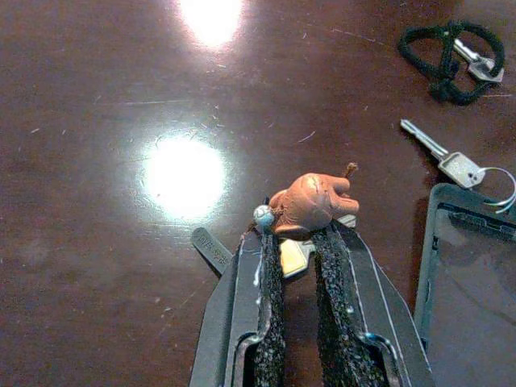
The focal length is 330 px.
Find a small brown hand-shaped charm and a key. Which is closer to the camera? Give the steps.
Small brown hand-shaped charm: at (316, 199), depth ≈ 8.5 cm
Key: at (459, 168), depth ≈ 15.5 cm
Compare the depths: 8.5 < 15.5
Closer to the camera: small brown hand-shaped charm
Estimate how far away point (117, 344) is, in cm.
11.5
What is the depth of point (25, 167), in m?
0.143
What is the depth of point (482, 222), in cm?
14.7
